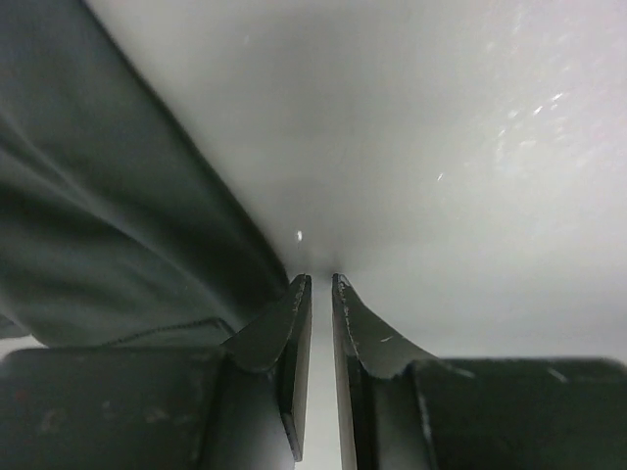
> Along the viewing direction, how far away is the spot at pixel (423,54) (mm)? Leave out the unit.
92
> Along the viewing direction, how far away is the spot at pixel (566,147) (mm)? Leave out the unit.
102
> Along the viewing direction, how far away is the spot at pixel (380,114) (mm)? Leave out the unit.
103
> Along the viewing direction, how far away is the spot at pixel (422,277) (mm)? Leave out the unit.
144
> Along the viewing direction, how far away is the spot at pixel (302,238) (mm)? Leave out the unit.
140
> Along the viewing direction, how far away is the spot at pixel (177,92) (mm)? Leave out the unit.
108
